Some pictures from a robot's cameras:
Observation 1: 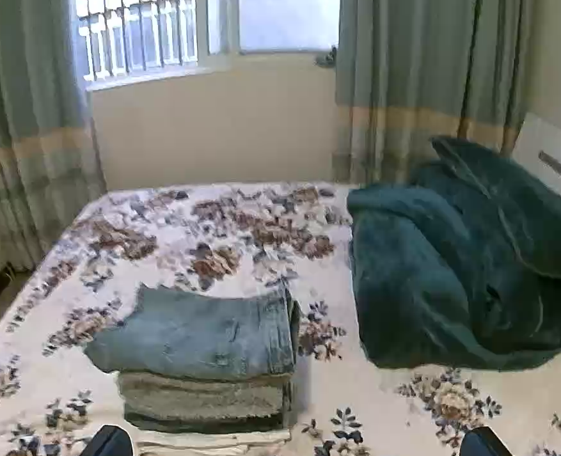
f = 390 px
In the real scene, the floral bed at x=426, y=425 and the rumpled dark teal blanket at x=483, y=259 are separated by forty-six centimetres, point to point.
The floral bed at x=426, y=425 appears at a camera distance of seventy-six centimetres.
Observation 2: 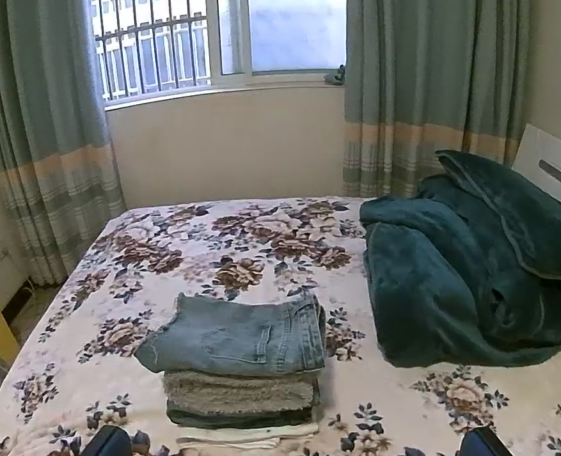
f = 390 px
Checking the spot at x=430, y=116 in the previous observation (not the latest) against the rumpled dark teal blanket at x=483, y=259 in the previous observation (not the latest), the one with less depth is the rumpled dark teal blanket at x=483, y=259 in the previous observation (not the latest).
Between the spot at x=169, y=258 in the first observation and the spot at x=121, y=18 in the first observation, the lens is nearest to the spot at x=169, y=258 in the first observation.
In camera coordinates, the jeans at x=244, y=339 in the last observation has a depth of seventy-six centimetres.
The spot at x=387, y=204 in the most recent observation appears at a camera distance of one hundred fifty-three centimetres.
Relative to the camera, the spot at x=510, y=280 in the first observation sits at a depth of eighty-five centimetres.
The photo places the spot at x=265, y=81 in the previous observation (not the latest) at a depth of one hundred eighty-eight centimetres.
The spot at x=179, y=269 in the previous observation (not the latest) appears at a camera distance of one hundred twenty-nine centimetres.
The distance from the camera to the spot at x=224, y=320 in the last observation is eighty-three centimetres.
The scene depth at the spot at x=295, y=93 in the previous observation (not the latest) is one hundred ninety centimetres.
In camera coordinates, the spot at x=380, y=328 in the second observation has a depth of one hundred four centimetres.
